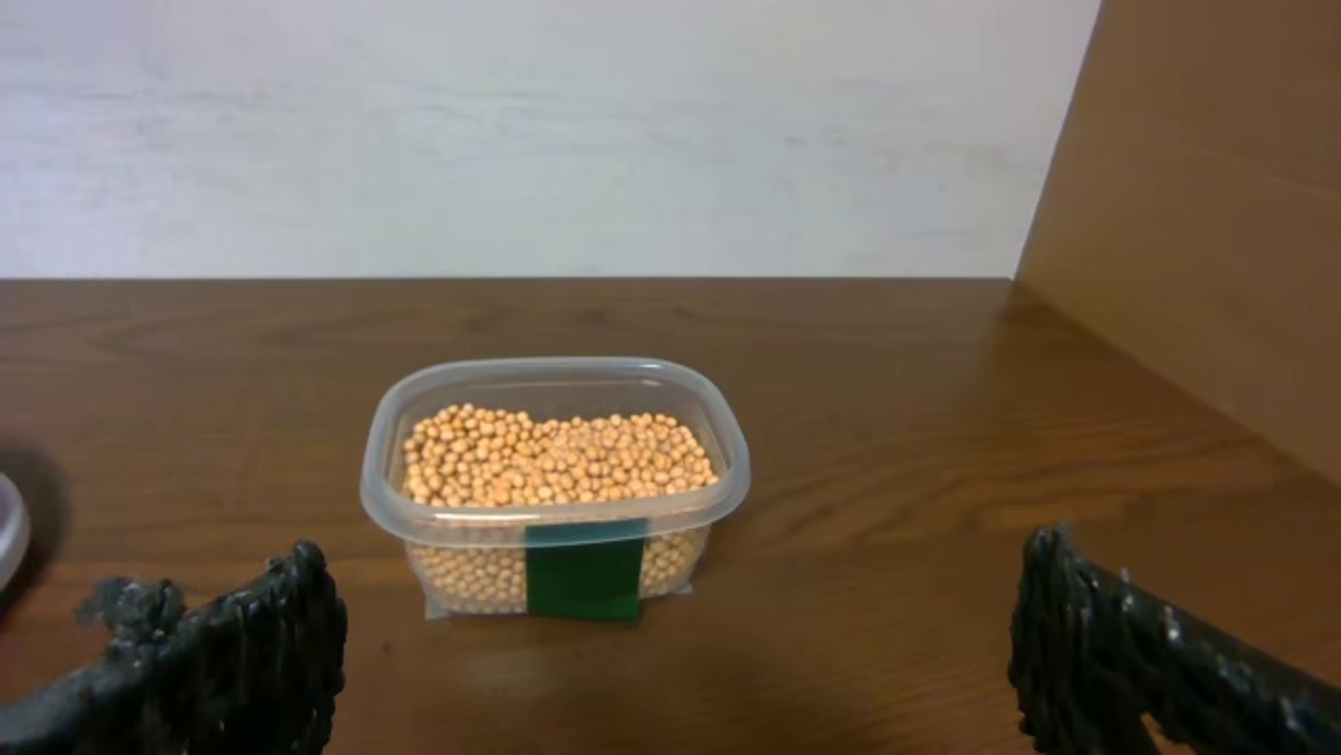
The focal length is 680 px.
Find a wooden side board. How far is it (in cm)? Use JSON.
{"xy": [1184, 242], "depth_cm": 54.5}
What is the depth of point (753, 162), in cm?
61.1
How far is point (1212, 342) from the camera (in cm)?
52.6
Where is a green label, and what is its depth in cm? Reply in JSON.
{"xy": [579, 575], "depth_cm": 27.3}
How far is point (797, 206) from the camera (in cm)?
64.1
